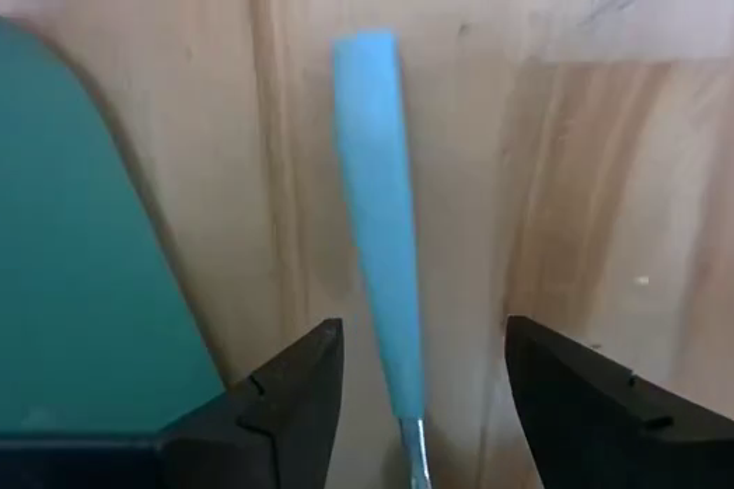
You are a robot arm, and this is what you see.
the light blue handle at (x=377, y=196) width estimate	1.3 centimeters.
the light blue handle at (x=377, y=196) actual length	9.0 centimeters.
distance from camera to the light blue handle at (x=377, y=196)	10.0 centimeters.
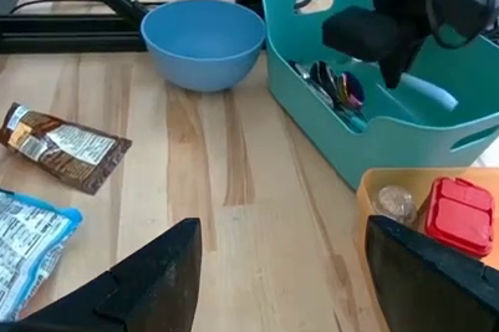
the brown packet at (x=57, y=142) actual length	12.7 centimeters.
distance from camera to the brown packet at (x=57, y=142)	41.6 centimeters.
